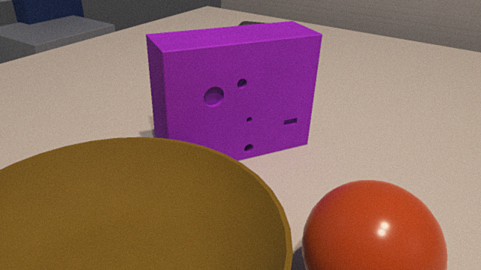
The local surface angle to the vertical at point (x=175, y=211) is 63°.
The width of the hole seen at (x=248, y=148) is 0.3 inches.
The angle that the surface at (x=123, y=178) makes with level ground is 40°.
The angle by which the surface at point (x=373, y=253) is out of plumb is 40°.
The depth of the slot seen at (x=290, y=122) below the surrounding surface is 0.2 inches.
